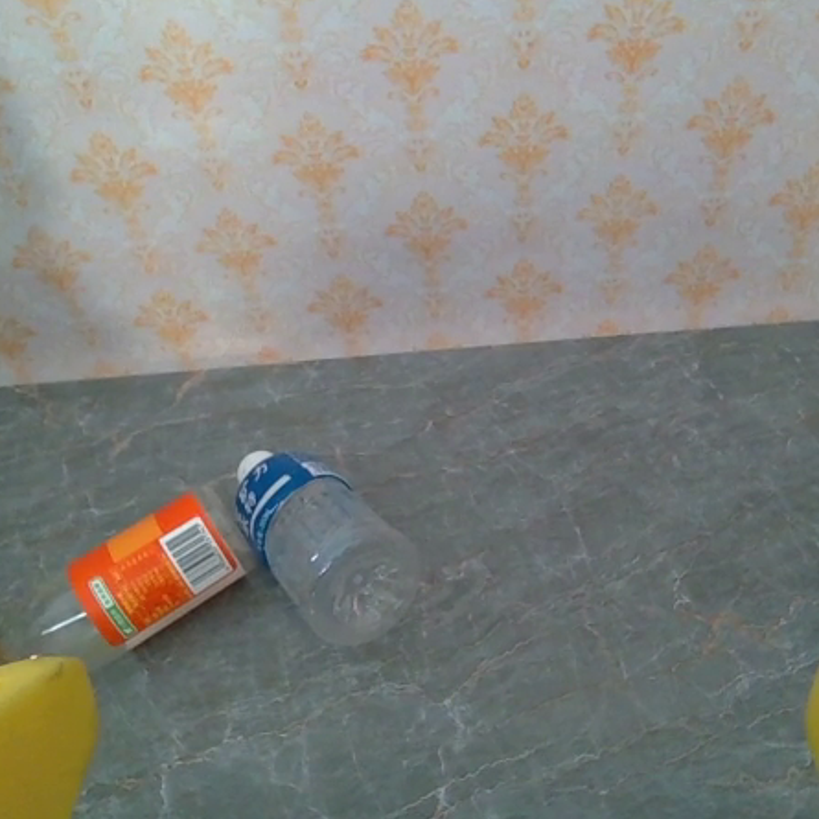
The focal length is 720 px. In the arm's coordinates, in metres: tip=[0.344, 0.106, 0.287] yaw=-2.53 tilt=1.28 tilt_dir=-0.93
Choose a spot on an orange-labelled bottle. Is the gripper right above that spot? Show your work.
Orange-labelled bottle: pixel (155, 569)
Going straight down, the gripper lands: below the image
Error right in the image ≈ -0.174 m
Error up in the image ≈ 0.180 m
Image right, in the arm's axes = (cos(yaw), sin(yaw)) = (cos(-2.53), sin(-2.53)) = (-0.819, -0.574)
Image up, in the arm's axes = (-sin(yaw), cos(yaw)) = (0.574, -0.819)
Move = error right × image right + error up × image up = -0.174 × (-0.819, -0.574) + 0.180 × (0.574, -0.819) = (0.246, -0.048) m
Goal = tip + move = (0.344, 0.106) + (0.246, -0.048) = (0.590, 0.058) m
Length of the move = √(0.246² + (-0.048)²) = 0.251 m
Lined up (within 0.02 m)? 0.251 ≥ 0.02, so no
